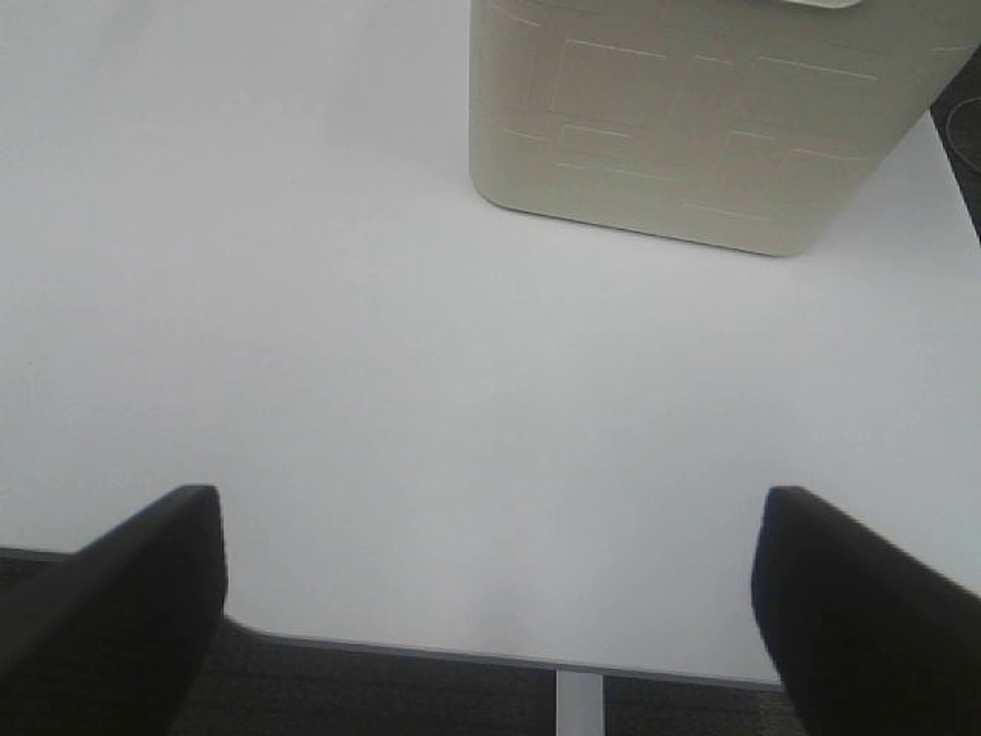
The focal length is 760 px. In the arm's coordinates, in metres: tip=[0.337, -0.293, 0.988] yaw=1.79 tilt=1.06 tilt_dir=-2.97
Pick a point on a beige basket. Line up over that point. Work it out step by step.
Beige basket: at (690, 123)
Going straight down, the gripper lands: below the image
Gap right in the image ≈ 0.105 m
Gap up in the image ≈ 0.256 m
Image right, in the arm's axes = (cos(yaw), sin(yaw)) = (cos(1.79), sin(1.79)) = (-0.217, 0.976)
Image up, in the arm's axes = (-sin(yaw), cos(yaw)) = (-0.976, -0.217)
Move = gap right × image right + gap up × image up = 0.105 × (-0.217, 0.976) + 0.256 × (-0.976, -0.217) = (-0.273, 0.047) m
New position = tip + move = (0.337, -0.293) + (-0.273, 0.047) = (0.064, -0.246) m
Length of the move = √((-0.273)² + 0.047²) = 0.277 m
Lined up already (within 0.02 m)? 0.277 ≥ 0.02, so no
